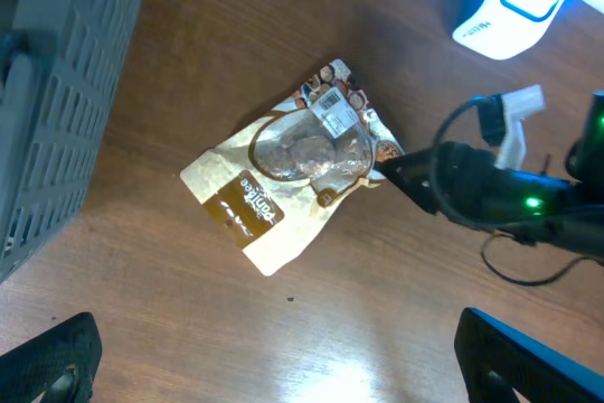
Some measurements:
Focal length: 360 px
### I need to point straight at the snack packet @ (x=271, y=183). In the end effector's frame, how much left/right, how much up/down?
1.2 centimetres left; 8.8 centimetres down

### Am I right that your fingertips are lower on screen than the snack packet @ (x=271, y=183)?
yes

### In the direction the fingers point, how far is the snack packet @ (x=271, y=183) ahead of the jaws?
30.5 centimetres

